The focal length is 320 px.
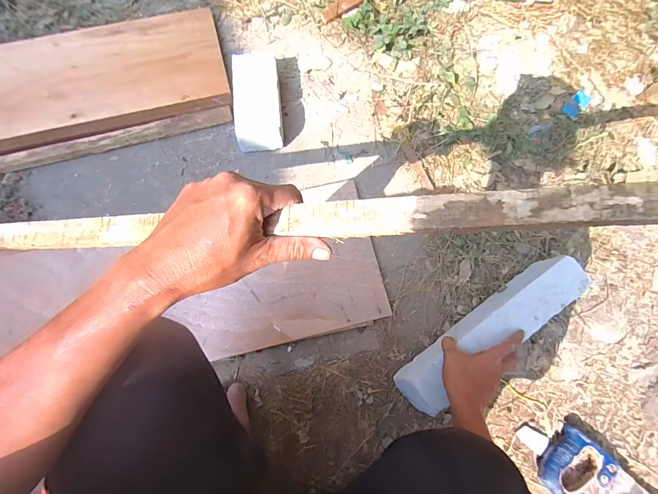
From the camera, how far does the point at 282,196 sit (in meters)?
0.268

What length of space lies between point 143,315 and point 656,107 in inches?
46.07

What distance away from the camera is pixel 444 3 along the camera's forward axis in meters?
0.850

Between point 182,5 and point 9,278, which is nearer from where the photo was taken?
point 9,278

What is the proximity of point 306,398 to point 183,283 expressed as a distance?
467 mm

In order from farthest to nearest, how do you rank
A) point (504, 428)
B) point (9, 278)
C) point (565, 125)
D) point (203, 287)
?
1. point (565, 125)
2. point (9, 278)
3. point (504, 428)
4. point (203, 287)

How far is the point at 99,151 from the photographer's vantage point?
71.7 cm

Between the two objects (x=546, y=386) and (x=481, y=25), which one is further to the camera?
(x=481, y=25)

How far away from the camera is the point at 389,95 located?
0.771m

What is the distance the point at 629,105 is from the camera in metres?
0.807

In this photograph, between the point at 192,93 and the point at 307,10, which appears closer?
the point at 192,93

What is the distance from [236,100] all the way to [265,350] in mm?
526

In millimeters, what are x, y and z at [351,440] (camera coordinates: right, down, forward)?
(42, 358, 601)

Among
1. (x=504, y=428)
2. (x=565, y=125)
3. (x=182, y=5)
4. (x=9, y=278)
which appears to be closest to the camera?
(x=504, y=428)

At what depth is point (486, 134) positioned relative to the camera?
2.422ft

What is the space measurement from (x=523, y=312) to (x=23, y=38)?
4.152 feet

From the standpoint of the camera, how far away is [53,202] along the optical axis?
27.74 inches

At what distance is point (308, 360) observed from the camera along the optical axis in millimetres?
630

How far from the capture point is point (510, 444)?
617 millimetres

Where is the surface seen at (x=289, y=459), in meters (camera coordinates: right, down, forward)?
(-0.072, 0.385, 0.588)

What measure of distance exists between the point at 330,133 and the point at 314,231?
0.544m

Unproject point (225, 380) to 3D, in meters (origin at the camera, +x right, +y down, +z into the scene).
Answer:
(-0.196, 0.254, 0.615)

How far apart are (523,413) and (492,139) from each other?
57.8 centimetres
